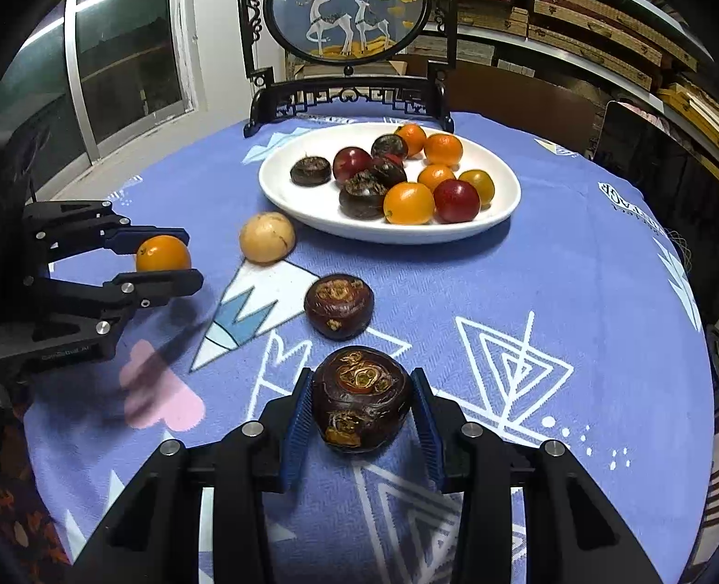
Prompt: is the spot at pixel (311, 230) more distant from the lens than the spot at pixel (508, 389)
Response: Yes.

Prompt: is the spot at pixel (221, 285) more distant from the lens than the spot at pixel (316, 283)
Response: Yes.

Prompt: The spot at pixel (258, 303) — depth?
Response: The spot at pixel (258, 303) has a depth from the camera of 0.182 metres.

